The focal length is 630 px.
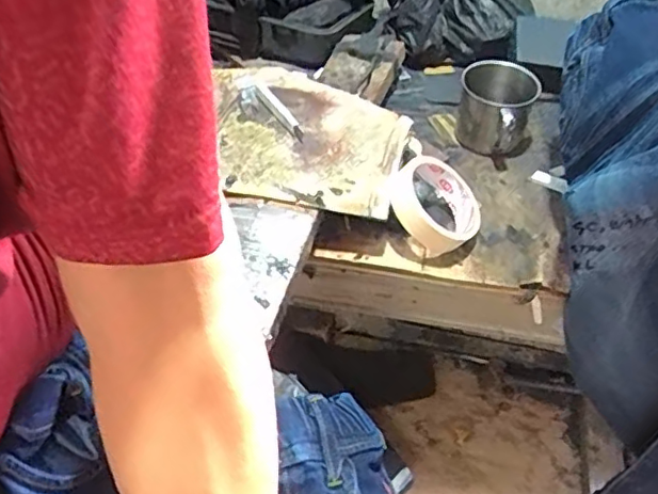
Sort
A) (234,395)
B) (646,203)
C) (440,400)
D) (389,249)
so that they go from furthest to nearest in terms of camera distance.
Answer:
(440,400) > (389,249) > (646,203) > (234,395)

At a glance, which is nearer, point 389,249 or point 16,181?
point 16,181

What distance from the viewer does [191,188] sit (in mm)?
247

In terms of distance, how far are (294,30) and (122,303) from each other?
0.599 m

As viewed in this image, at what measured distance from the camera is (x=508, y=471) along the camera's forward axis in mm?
1290

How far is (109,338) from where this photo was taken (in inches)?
11.41

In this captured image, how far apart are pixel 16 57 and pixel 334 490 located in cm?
31.2

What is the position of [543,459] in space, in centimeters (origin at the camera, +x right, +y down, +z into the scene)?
(45.0, 44.5, 130.3)

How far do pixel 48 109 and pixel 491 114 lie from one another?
544 millimetres

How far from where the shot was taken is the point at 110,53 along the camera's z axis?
0.694ft

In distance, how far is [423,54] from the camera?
2.739ft

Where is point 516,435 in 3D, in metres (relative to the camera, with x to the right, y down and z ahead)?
(0.400, 0.402, 1.327)

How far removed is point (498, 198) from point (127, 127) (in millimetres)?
502

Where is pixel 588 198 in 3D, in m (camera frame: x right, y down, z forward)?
(0.190, -0.035, 0.454)

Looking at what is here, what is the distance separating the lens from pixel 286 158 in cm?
60.9

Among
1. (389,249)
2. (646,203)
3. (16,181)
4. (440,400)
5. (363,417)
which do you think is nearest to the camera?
(16,181)

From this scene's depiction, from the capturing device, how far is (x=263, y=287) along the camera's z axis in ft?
1.701

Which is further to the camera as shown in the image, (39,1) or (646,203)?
(646,203)

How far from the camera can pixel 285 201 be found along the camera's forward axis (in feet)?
1.880

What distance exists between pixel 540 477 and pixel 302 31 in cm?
100.2

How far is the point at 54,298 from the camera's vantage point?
1.468 ft

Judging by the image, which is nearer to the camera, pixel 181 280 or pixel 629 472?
pixel 181 280

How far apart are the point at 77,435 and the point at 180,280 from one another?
0.208 m
